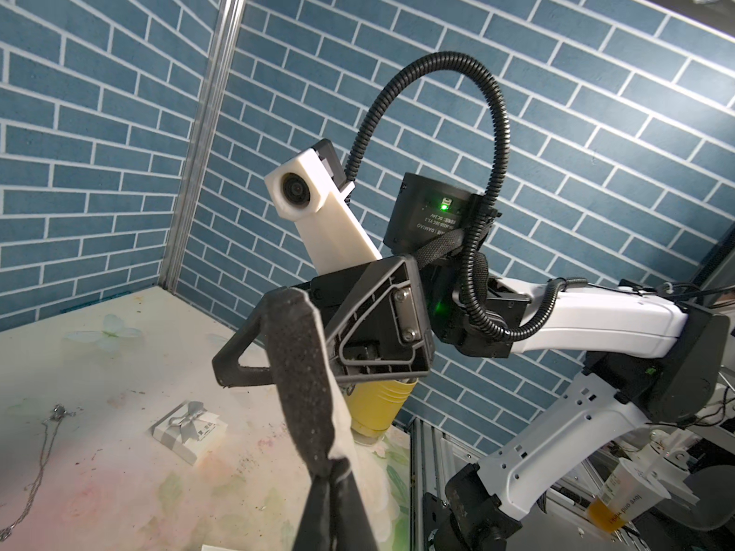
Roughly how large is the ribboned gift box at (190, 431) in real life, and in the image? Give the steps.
Physical span ≈ 8.4 cm
Opposite edges: (171, 411), (209, 451)
Apparent span = √((209 − 171)² + (451 − 411)²) = 55 px
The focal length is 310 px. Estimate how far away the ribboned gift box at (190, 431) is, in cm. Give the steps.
Distance from the camera = focal length × physical span ÷ apparent span = 310 × 8.4 ÷ 55 = 47.3 cm
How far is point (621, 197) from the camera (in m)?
0.573
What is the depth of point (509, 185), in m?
0.609
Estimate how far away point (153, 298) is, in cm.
73.1
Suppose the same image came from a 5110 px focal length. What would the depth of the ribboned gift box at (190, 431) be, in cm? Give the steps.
Distance from the camera = focal length × physical span ÷ apparent span = 5110 × 8.4 ÷ 55 = 780.4 cm
